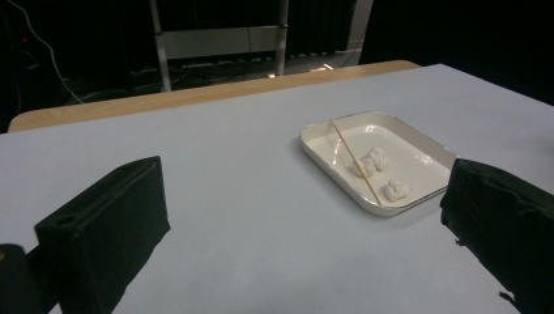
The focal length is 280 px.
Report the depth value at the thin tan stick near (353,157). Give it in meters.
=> roughly 0.319 m
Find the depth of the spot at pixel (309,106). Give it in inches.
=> roughly 16.8 in
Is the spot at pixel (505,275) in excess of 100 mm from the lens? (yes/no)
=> no
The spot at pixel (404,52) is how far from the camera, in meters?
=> roughly 1.128 m
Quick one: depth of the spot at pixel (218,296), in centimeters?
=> roughly 19.2 cm
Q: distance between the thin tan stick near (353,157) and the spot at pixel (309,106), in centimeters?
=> roughly 13.7 cm
